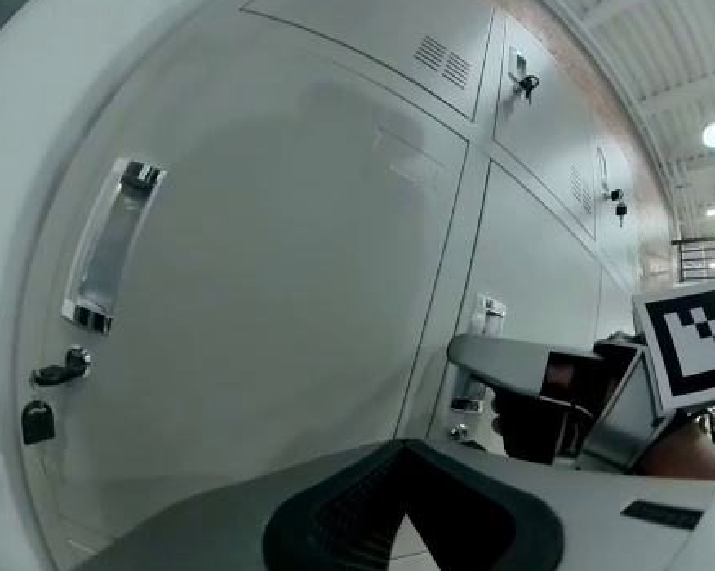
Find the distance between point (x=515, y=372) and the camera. 4.6 inches.
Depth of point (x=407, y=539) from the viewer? 6.2 inches.
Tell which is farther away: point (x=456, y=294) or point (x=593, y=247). Point (x=593, y=247).
